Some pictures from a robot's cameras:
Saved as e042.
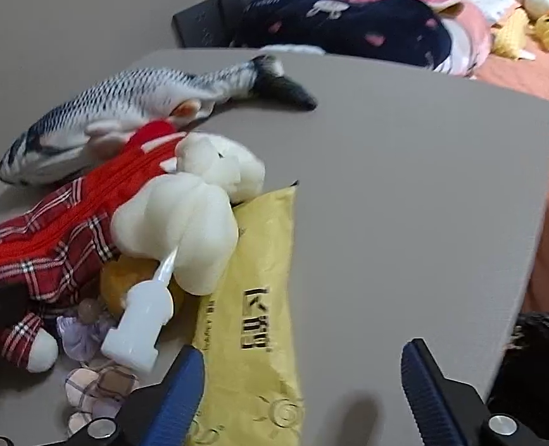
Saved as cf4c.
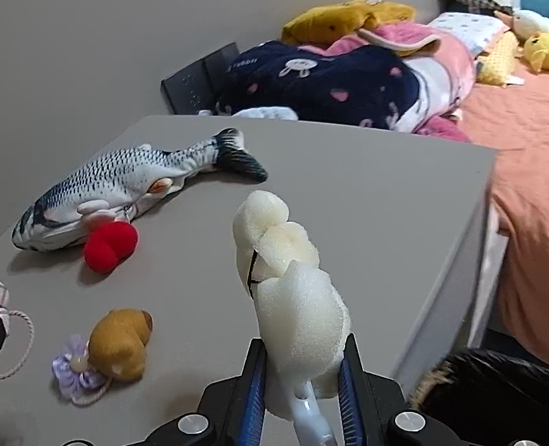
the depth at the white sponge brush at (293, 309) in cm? approximately 10.4 centimetres
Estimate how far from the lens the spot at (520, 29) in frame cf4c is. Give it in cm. approximately 111.5 centimetres
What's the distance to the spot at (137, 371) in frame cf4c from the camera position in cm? approximately 20.0 centimetres
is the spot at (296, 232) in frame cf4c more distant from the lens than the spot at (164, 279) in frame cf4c no
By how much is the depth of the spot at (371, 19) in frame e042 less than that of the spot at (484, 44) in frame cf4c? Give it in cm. 60.0 centimetres
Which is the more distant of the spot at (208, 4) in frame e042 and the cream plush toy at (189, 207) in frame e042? the spot at (208, 4) in frame e042
